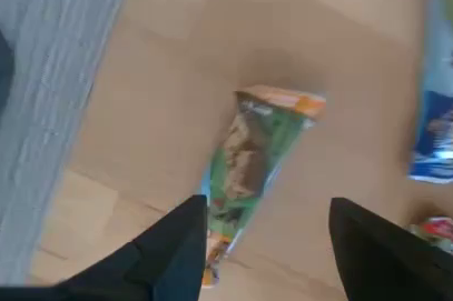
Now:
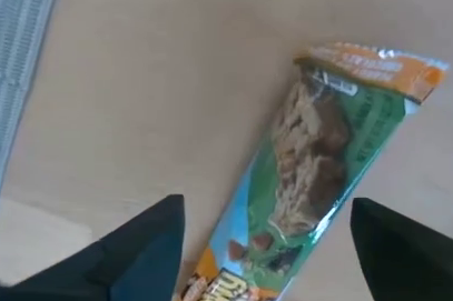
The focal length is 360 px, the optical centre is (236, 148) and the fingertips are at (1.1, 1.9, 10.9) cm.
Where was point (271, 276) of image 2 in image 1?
[225, 226]
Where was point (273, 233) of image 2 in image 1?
[224, 198]
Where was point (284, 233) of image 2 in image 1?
[230, 198]
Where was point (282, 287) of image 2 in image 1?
[234, 235]
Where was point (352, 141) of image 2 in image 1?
[268, 142]
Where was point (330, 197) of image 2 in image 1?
[259, 176]
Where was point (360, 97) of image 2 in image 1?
[273, 116]
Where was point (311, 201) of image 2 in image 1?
[245, 178]
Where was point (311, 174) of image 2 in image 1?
[244, 162]
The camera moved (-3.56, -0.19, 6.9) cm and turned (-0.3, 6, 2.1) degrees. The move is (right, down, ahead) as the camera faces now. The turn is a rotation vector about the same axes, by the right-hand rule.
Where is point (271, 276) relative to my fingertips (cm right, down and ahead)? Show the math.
Same point in image 1: (225, 226)
Lens distortion: small
Corrected for the turn = (225, 226) rotated by (0.3, -6, -2.1) degrees = (190, 226)
Disparity in x = 190 - 271 = -81 px
Pixels from centre = 190 - 236 = -46 px
Depth = (focal length * move right - pixels from centre * move ahead) / disparity = (360 * (-3.56) - (-46) * 6.9) / (-81) = (-1281.6 - (-317.4)) / (-81) = -964.2 / (-81) = 11.9 cm
Right of the camera = (x - centre x) * depth / focal length = (271 - 236) * 11.9 / 360 = 1.2 cm
Down from the camera = (y - centre y) * depth / focal length = (276 - 148) * 11.9 / 360 = 4.2 cm
From the fingertips = (right, down, depth) - fingertips = (1.2, 4.2, 11.9) - (1.1, 1.9, 10.9) = (0.1, 2.3, 1.0) cm
Between the fingers? no
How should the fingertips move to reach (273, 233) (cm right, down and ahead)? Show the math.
Same point in image 1: (224, 198)
Lens distortion: small
Corrected for the turn = (224, 198) rotated by (0.3, -6, -2.1) degrees = (188, 198)
Disparity in x = 188 - 273 = -85 px
Pixels from centre = 188 - 236 = -48 px
Depth = (focal length * move right - pixels from centre * move ahead) / disparity = (360 * (-3.56) - (-48) * 6.9) / (-85) = (-1281.6 - (-331.2)) / (-85) = -950.4 / (-85) = 11.2 cm
Right of the camera = (x - centre x) * depth / focal length = (273 - 236) * 11.2 / 360 = 1.2 cm
Down from the camera = (y - centre y) * depth / focal length = (233 - 148) * 11.2 / 360 = 2.6 cm
From the fingertips = (right, down, depth) - fingertips = (1.2, 2.6, 11.2) - (1.1, 1.9, 10.9) = (0.1, 0.7, 0.3) cm
Between the fingers? yes
